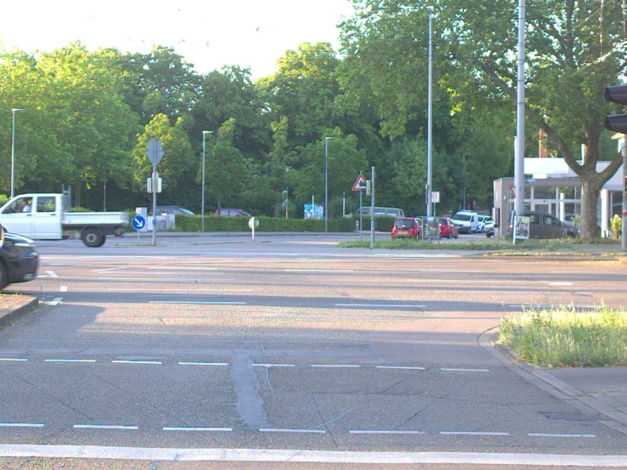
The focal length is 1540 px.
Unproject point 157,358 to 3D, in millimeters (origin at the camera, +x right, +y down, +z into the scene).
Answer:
(-1671, 1312, 16434)

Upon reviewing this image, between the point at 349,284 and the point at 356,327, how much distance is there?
29.2 feet

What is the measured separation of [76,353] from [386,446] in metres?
6.42

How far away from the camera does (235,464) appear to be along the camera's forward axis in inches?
386

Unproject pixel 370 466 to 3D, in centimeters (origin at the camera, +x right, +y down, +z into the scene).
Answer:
(36, 148, 992)

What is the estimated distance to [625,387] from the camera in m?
14.8

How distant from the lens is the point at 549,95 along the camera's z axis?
218 ft

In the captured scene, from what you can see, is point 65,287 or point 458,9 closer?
point 65,287

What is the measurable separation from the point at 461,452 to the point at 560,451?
27.9 inches

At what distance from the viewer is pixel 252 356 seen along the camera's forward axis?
16.7 metres

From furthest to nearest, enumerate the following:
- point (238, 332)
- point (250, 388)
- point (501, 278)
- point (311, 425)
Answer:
point (501, 278) → point (238, 332) → point (250, 388) → point (311, 425)

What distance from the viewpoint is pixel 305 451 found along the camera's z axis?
34.6 feet

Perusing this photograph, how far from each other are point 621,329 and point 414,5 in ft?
173

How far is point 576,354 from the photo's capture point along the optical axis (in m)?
16.9

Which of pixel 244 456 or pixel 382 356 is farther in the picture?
pixel 382 356

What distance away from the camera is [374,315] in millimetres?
23599

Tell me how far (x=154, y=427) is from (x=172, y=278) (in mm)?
19385

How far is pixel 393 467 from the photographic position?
32.4 ft

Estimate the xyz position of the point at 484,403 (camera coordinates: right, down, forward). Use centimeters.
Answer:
(152, 148, 1374)

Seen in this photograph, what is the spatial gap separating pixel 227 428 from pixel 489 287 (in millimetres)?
18526

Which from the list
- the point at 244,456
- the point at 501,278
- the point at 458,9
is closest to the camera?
the point at 244,456

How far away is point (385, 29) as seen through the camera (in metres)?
67.0

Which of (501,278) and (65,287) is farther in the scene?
(501,278)
